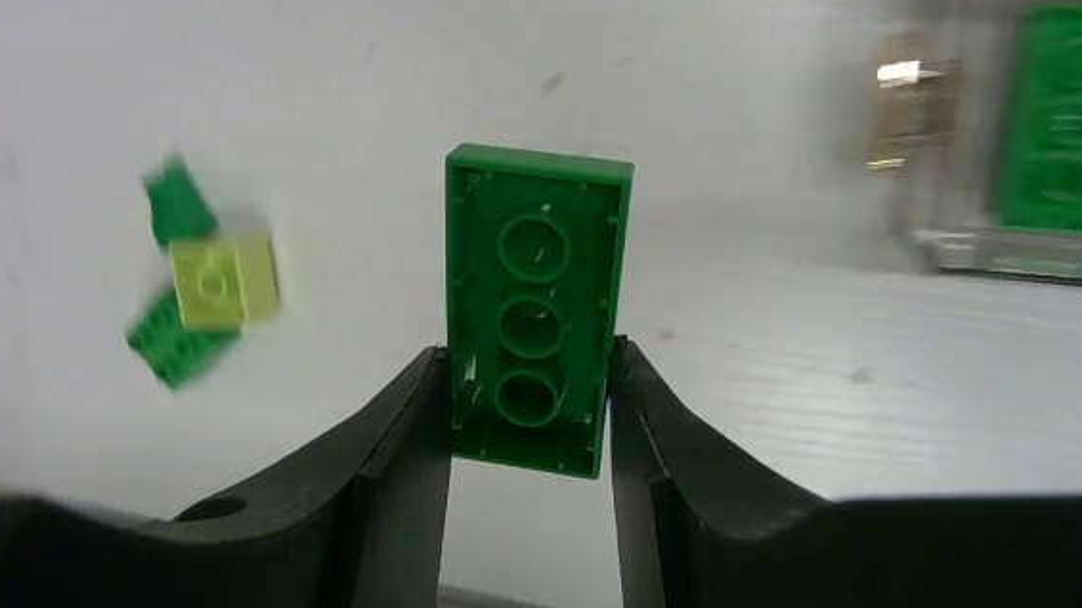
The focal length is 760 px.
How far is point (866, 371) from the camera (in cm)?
25.2
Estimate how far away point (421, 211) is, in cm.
28.2
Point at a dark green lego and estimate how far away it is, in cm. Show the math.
Pixel: (538, 218)
Edge pixels: (448, 302), (614, 320)
Size in the image = √((614 - 448)² + (320 - 302)²) = 167 px
Real size ≈ 3.0 cm
Depth = focal length · real size / size in the image = 760 · 3.0 / 167 = 13.7 cm
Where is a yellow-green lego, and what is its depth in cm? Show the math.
Pixel: (222, 276)
Edge pixels: (177, 286), (276, 280)
Size in the image = √((276 - 177)² + (286 - 280)²) = 99 px
Real size ≈ 3.7 cm
Depth = focal length · real size / size in the image = 760 · 3.7 / 99 = 28.4 cm
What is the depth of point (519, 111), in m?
0.26
